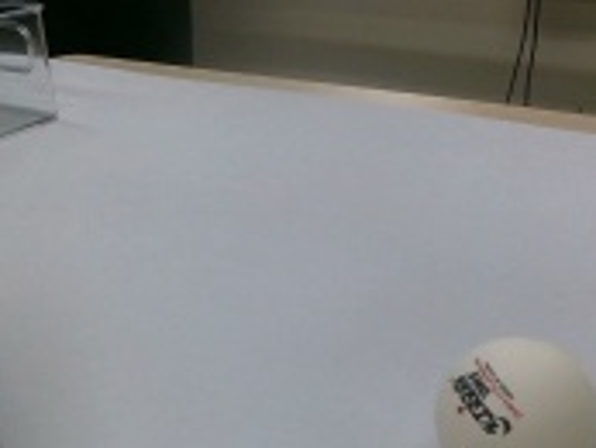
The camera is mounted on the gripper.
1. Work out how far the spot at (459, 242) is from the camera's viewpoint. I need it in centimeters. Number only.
31.6
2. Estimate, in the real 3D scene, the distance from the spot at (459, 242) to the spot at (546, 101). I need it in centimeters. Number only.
134.6
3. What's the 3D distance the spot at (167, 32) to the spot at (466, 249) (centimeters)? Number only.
135.5
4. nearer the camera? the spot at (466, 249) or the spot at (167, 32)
spot at (466, 249)
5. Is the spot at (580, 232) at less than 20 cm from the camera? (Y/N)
N
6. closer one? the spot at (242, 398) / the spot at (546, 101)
spot at (242, 398)
